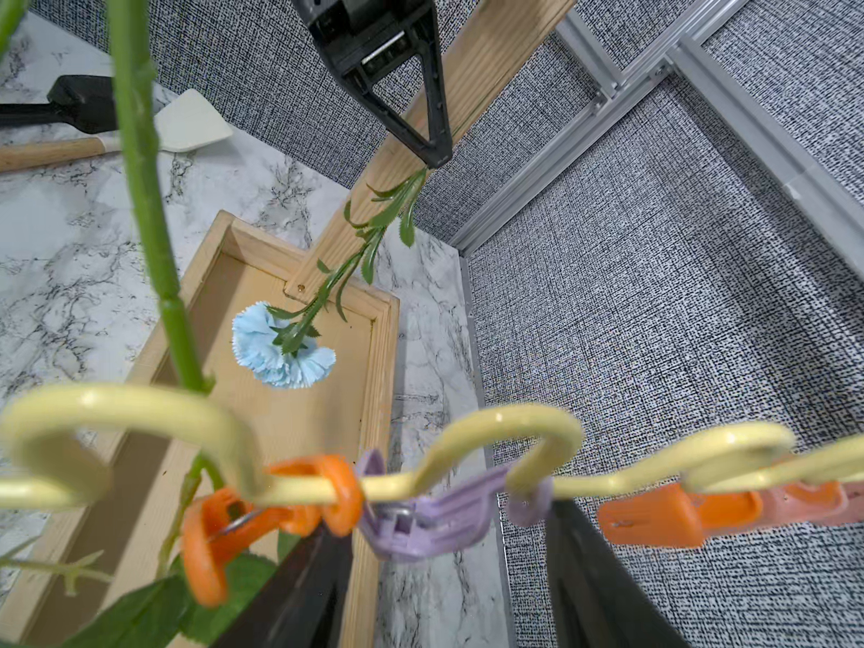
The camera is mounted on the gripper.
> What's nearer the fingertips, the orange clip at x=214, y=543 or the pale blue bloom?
the orange clip
